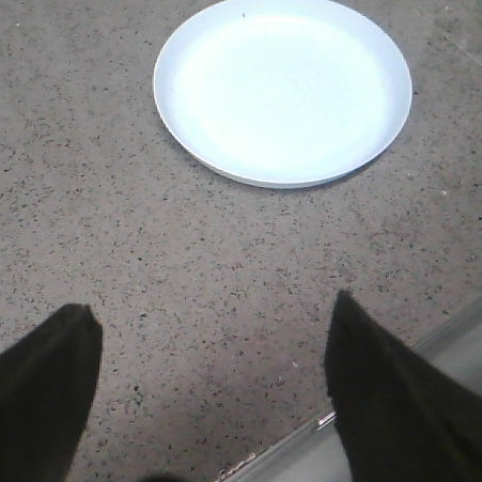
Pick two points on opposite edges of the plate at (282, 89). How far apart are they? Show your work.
True span ≈ 18.1 cm
Edge pixels: (154, 90), (411, 90)
Span in the image = 411 − 154 = 257 px
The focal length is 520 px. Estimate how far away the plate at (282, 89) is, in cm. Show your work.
Distance = focal length × true span / span in the image = 520 × 18.1 / 257 = 36.6 cm
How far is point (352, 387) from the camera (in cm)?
10.5
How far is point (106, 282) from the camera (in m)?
0.320
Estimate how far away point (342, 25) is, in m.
0.411
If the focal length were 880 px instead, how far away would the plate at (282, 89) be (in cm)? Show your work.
Distance = focal length × true span / span in the image = 880 × 18.1 / 257 = 62.0 cm
